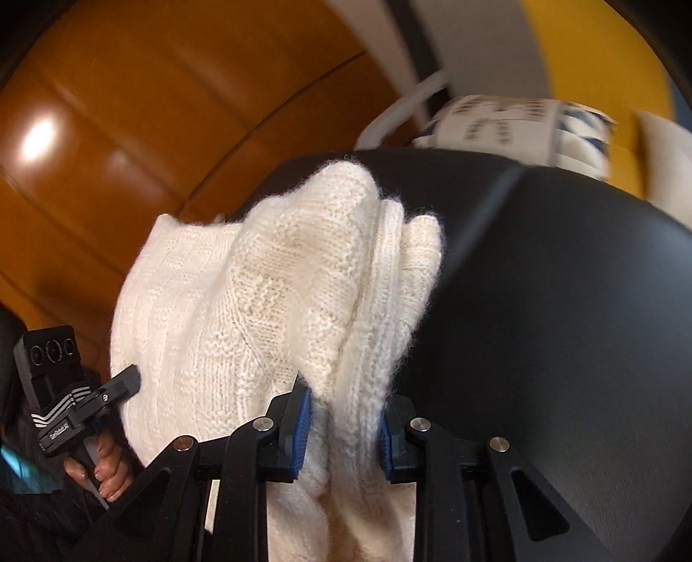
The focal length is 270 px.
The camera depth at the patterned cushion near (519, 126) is 36.0 cm.
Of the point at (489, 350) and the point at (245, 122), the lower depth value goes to the point at (489, 350).
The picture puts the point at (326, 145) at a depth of 100.2 cm.
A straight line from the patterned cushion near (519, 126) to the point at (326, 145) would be 82.9 cm long.
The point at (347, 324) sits 10.8 cm from the camera.
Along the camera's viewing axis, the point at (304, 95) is 84.6 cm out.
